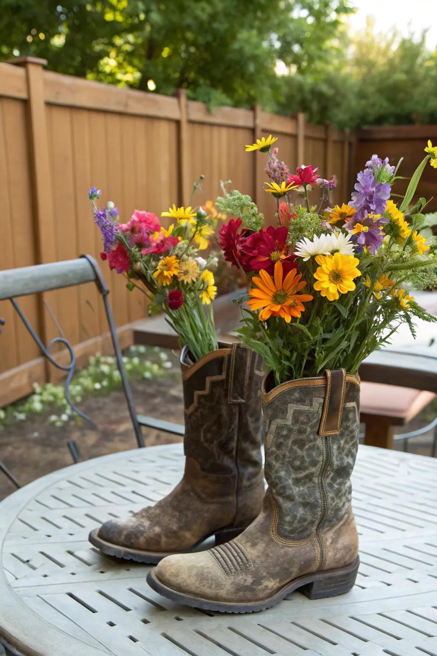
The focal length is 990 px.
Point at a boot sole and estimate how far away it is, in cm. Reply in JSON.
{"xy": [302, 584], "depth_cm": 136.4}
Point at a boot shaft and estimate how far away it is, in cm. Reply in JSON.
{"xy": [310, 451], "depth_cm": 134.4}
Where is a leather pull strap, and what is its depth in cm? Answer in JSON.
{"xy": [333, 402], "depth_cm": 132.8}
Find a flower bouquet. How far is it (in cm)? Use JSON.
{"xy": [166, 265], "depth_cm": 141.5}
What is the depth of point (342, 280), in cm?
121.3
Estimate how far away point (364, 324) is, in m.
1.329
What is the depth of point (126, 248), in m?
1.441
